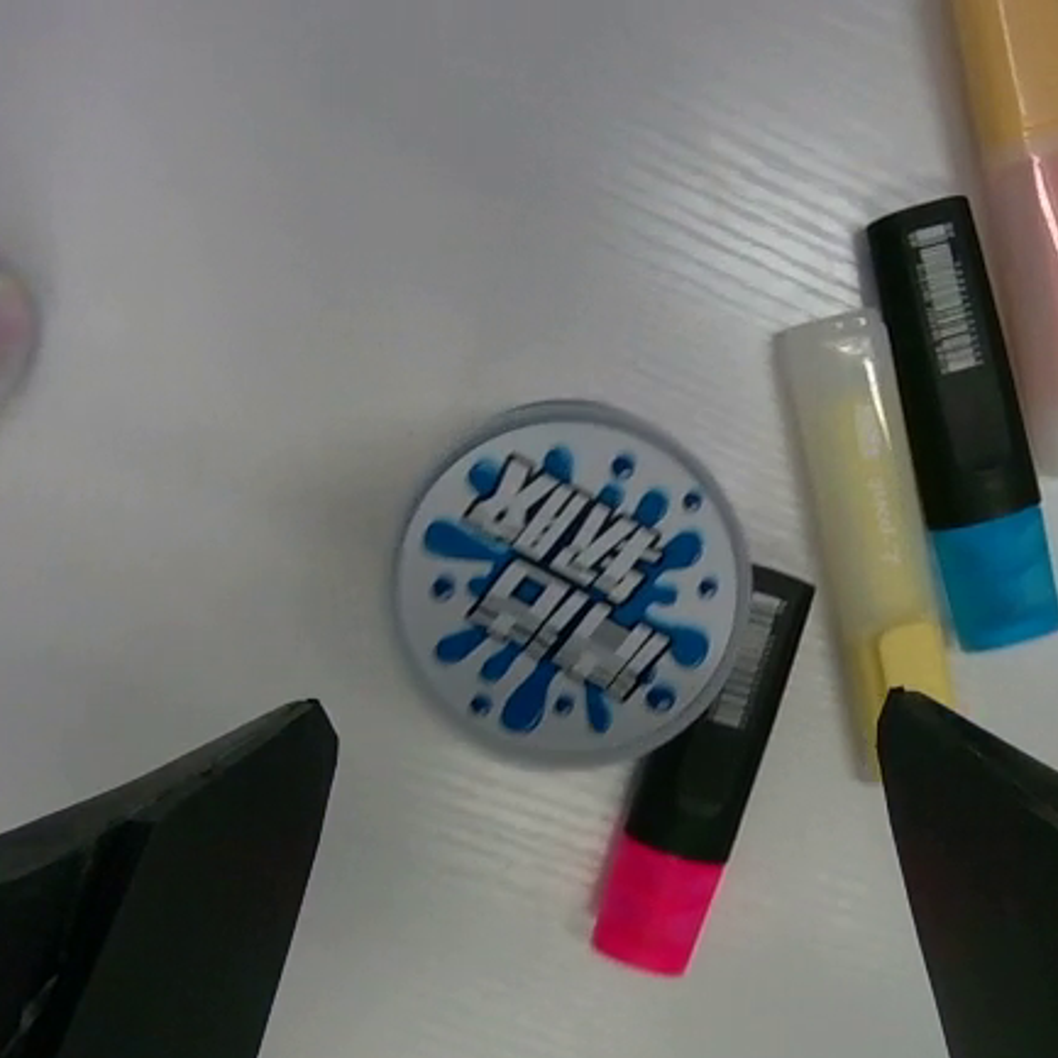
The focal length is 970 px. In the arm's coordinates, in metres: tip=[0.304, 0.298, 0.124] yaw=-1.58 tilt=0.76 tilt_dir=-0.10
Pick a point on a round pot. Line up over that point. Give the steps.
Round pot: at (565, 585)
Where the gripper would land: (599, 691)
Error right in the picture ≈ -0.005 m
Error up in the picture ≈ 0.019 m
Picture right, in the arm's axes = (cos(yaw), sin(yaw)) = (cos(-1.58), sin(-1.58)) = (-0.009, -1.000)
Picture up, in the arm's axes = (-sin(yaw), cos(yaw)) = (1.000, -0.009)
Move = error right · picture right + error up · picture up = -0.005 · (-0.009, -1.000) + 0.019 · (1.000, -0.009) = (0.019, 0.005) m
Target = tip + move = (0.304, 0.298) + (0.019, 0.005) = (0.323, 0.303) m
Length of the move = √(0.019² + 0.005²) = 0.01965 m
Lined up before the move (within 0.02 m)? 0.01965 < 0.02, so yes
